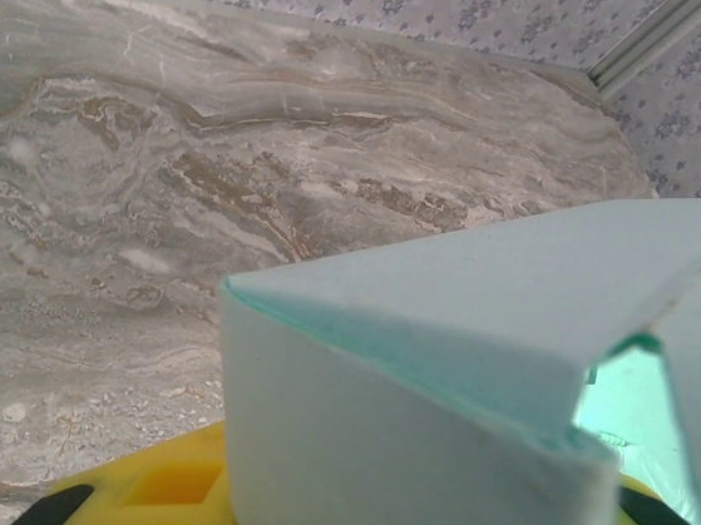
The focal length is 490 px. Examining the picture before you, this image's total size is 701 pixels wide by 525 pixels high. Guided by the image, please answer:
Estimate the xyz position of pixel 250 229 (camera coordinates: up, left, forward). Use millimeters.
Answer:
(25, 76, 374)

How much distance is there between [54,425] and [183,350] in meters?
0.081

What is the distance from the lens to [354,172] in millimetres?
448

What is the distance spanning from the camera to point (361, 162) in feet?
1.502

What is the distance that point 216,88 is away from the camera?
42.0 cm

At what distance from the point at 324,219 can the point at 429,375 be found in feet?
1.187

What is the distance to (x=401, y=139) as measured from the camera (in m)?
0.496

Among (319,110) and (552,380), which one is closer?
(552,380)

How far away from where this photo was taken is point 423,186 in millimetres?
480

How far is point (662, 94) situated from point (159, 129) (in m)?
0.732

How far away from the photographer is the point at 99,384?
0.285 metres

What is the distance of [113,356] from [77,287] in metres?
0.050

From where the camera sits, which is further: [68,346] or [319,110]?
[319,110]

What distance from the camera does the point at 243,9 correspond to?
48.3 centimetres

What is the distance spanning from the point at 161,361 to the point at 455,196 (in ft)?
1.051

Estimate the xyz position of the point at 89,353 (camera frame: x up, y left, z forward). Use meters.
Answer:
(-0.054, 0.155, 0.290)

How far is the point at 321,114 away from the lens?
0.462 meters

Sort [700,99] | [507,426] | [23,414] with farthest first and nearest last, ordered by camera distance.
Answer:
1. [700,99]
2. [23,414]
3. [507,426]

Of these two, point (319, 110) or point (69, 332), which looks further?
point (319, 110)

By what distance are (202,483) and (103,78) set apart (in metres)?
0.390

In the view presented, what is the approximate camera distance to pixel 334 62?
1.649ft

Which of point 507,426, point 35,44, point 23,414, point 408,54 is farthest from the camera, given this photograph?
point 408,54

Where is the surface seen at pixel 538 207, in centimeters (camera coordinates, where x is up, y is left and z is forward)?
(6.1, -20.8, 54.6)
